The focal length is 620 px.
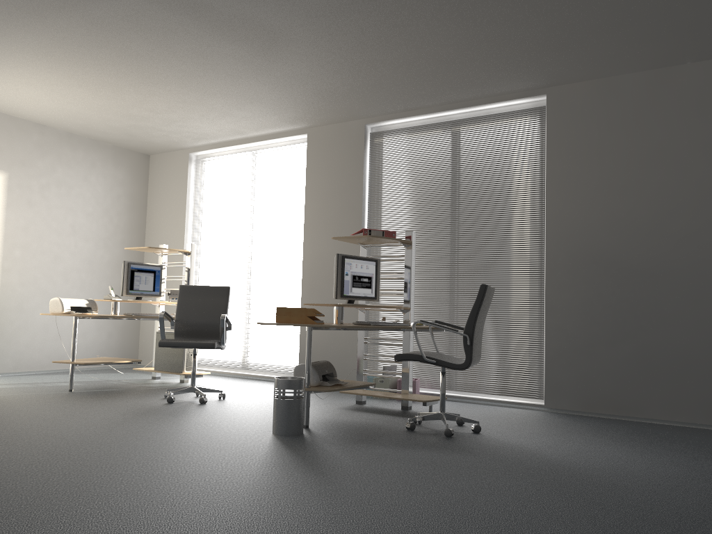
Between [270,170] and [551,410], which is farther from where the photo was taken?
[270,170]

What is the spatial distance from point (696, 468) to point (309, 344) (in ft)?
8.21

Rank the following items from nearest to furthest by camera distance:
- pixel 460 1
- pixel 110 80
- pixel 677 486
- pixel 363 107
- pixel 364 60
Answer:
pixel 677 486, pixel 460 1, pixel 364 60, pixel 110 80, pixel 363 107

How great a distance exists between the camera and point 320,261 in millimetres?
7031

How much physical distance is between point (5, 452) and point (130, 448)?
25.2 inches

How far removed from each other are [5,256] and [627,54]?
22.1 ft

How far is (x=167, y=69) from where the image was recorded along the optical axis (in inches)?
222

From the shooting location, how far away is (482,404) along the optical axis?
19.2 ft

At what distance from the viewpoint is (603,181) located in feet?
17.9

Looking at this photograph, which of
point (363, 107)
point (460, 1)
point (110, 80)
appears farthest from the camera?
point (363, 107)

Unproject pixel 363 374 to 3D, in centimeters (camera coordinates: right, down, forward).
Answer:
(7, 98, 562)

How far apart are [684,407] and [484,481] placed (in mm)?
2758

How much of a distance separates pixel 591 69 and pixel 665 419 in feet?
9.88

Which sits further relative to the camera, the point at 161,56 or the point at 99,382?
the point at 99,382

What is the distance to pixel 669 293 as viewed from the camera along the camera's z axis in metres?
5.09

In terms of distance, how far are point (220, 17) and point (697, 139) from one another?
3.94 m

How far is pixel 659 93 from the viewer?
5260 millimetres

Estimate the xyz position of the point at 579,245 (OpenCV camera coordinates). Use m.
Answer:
(2.00, -0.19, 5.51)

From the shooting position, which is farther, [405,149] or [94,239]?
[94,239]

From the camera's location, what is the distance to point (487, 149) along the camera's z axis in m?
6.13

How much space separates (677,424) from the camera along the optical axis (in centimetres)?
496

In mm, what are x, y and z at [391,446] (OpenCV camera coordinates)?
(222, 1114, 3823)

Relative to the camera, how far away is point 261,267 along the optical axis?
7.74 meters
